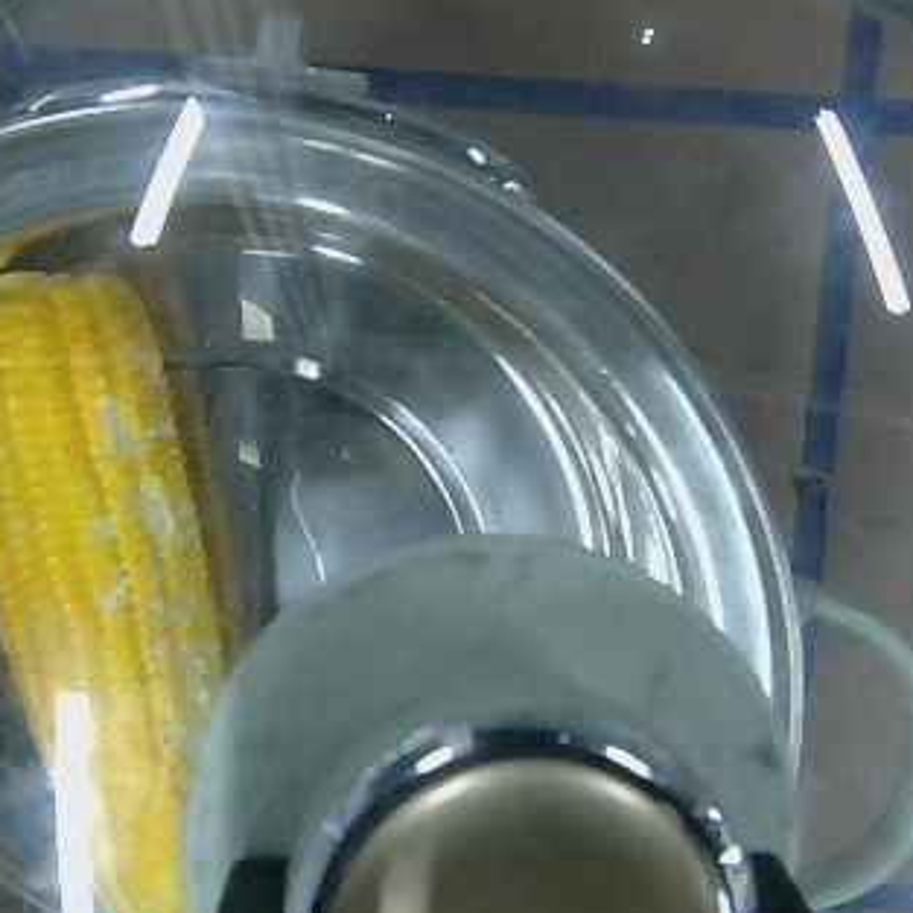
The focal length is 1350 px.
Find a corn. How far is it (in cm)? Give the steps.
Pixel: (51, 368)
Edges: (7, 657), (214, 606)
Size in the image = √((214 − 7)² + (657 − 606)²) = 213 px
Physical size ≈ 4.7 cm
Distance = focal length × physical size ÷ size in the image = 1350 × 4.7 ÷ 213 = 29.8 cm
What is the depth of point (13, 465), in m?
0.295
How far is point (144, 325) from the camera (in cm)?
30.4
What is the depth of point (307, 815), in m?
0.153
